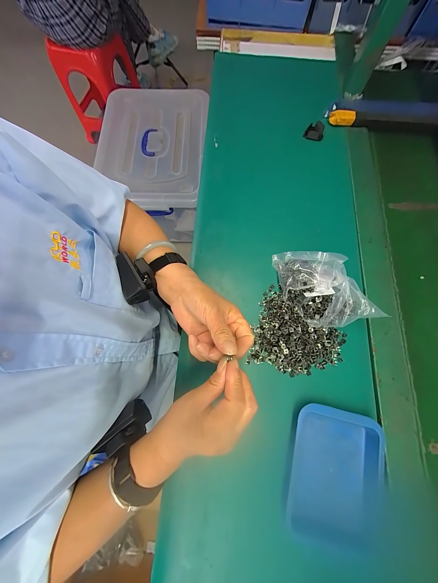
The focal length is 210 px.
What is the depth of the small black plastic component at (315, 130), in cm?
44.5
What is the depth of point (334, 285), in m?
0.283
